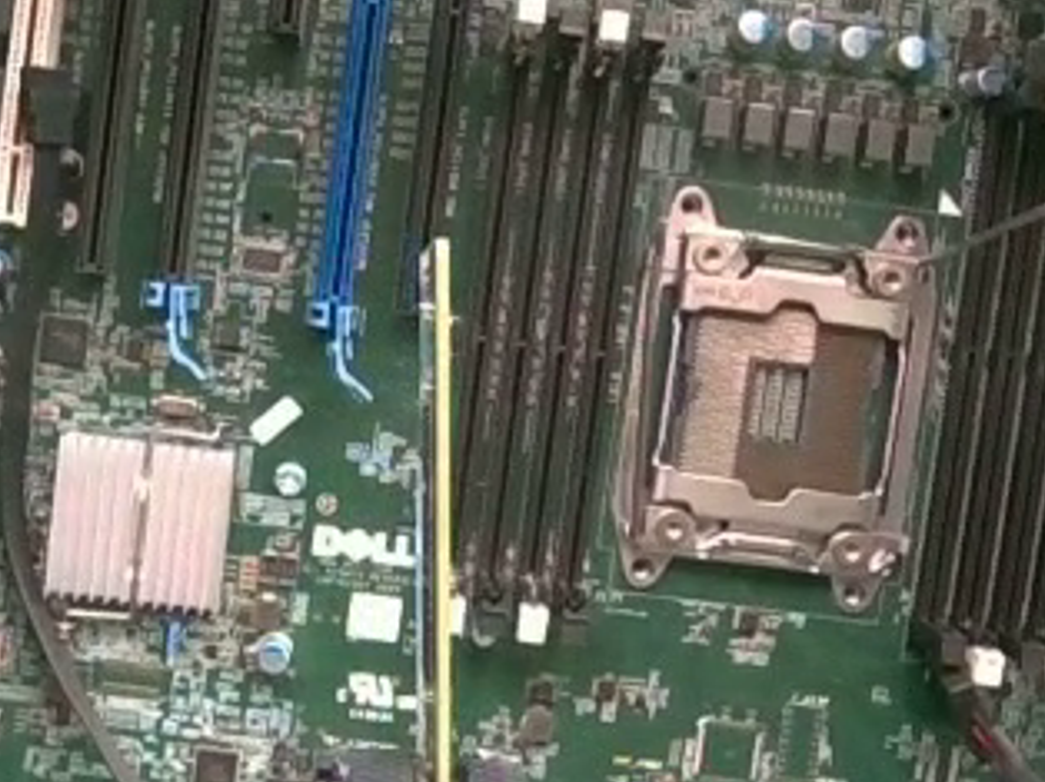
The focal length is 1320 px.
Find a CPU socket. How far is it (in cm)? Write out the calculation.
Location: (777, 347)
Opposite edges: (754, 565), (794, 241)
Span in pixels = sqrt((794 - 754)^2 + (565 - 241)^2) = 326 px
True span: about 8.3 cm
Distance = focal length * true span / span in pixels = 1320 * 8.3 / 326 = 33.6 cm
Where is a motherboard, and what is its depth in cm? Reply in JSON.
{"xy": [703, 81], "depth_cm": 33.5}
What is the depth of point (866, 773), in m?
0.345
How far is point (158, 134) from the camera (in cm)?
33.5
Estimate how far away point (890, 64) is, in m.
0.333
